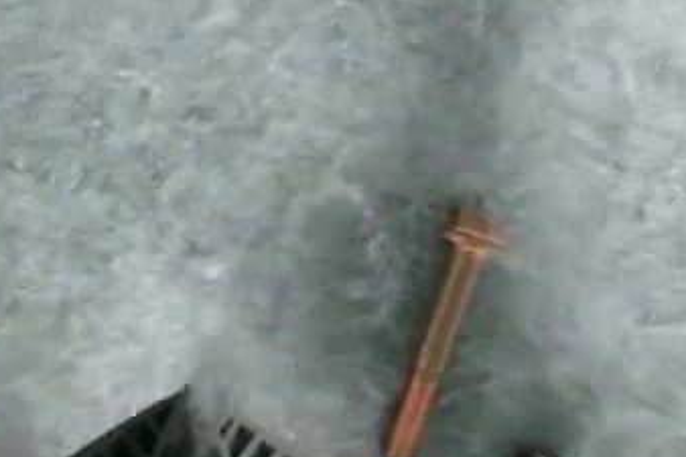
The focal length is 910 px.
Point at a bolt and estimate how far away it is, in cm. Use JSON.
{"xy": [437, 332], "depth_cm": 25.1}
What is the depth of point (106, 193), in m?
0.249
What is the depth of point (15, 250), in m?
0.249
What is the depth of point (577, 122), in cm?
25.6
